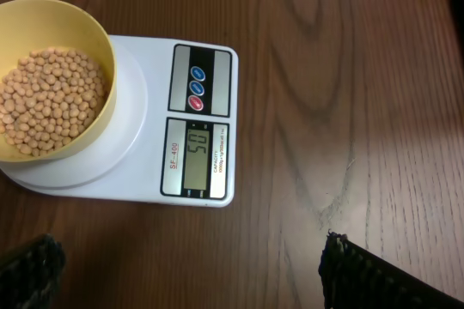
(1) Give the distance from the end effector fingertips to the white scale near <176, 121>. I need it in centimetres. Roughly is fine. Format: JSON
Solution: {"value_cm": 16}
(2) Does the pale-yellow bowl near <25, 81> lie left or right of the jaws? Format: JSON
Solution: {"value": "left"}
(3) Vertically, in the tool's frame, how far is it from the tool tip's line to the pale-yellow bowl near <25, 81>? I need it in centimetres. Roughly is fine. Format: JSON Positive means up.
Solution: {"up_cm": 3}
(4) Please tell me the depth of the pale-yellow bowl near <25, 81> as seen from the camera. I need it in centimetres. Roughly is fine. Format: JSON
Solution: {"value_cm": 22}
